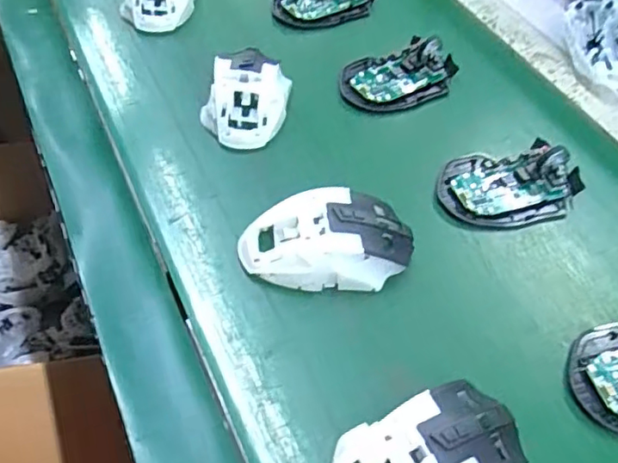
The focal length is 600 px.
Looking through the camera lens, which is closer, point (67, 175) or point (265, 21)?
point (67, 175)

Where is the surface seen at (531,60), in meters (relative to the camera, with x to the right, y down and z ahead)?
(0.221, -0.170, 0.593)

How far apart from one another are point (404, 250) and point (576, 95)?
282mm

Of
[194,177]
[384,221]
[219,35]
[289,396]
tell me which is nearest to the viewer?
[289,396]

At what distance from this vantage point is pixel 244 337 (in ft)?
1.202

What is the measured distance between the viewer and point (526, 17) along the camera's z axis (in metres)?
0.652

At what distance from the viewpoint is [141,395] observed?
1.104ft

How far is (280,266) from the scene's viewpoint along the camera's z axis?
0.384m

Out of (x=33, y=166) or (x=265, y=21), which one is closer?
(x=265, y=21)

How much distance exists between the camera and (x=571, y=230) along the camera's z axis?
1.466ft

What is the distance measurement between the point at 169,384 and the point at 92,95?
0.929ft

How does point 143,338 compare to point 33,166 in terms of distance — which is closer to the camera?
point 143,338

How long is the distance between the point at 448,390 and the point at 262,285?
0.135 metres

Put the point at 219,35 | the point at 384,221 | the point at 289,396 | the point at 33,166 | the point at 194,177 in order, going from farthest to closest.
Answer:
the point at 33,166 → the point at 219,35 → the point at 194,177 → the point at 384,221 → the point at 289,396

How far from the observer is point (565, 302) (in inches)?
16.04

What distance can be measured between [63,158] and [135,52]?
142 millimetres

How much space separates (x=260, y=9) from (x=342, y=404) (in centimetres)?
41.2

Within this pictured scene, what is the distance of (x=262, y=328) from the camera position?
373 millimetres

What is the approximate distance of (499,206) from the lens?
1.473 ft

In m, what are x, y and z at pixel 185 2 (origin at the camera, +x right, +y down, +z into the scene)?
(-0.118, -0.219, 0.569)

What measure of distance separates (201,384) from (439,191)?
0.764 feet

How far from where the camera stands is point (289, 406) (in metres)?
0.341

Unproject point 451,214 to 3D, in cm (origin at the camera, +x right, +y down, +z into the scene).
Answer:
(10.7, -1.3, 44.8)
